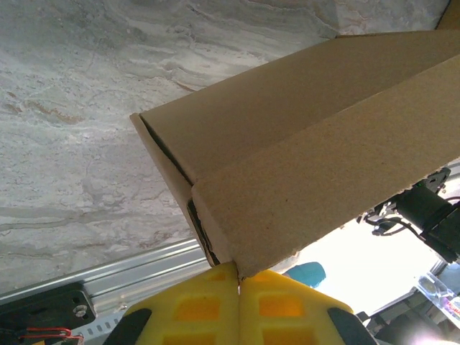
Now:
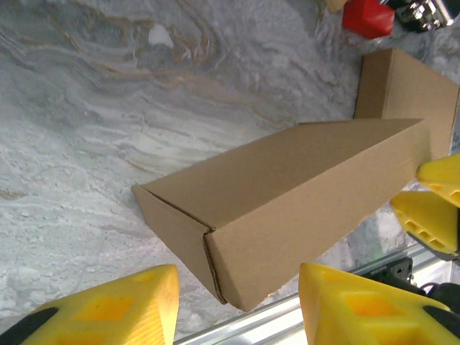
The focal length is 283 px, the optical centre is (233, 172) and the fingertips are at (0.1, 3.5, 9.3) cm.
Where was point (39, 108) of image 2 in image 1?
[80, 29]
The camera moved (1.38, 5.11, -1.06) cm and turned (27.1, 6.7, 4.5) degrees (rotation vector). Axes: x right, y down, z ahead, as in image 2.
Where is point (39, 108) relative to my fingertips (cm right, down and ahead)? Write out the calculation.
Match in image 1: (80, 29)
Lens distortion: small
Corrected for the turn = (80, 29) rotated by (-27.1, -6.7, -4.5) degrees = (48, 182)
Disparity in y = 182 − 108 = 74 px
Pixels from centre = 182 − 172 = 10 px
Depth = (focal length × move down − pixels from centre × move ahead) ÷ disparity = (283 × 5.11 − 10 × (-1.06)) ÷ 74 = (1446.13 − (-10.6)) ÷ 74 = 1456.73 ÷ 74 = 19.7 cm
Right of the camera ≈ -13.7 cm
Down from the camera ≈ -4.5 cm
Offset = (right, down, depth) − fingertips = (-13.7, -4.5, 19.7) − (0.1, 3.5, 9.3) = (-13.8, -8.0, 10.4) cm
Between the fingers? no
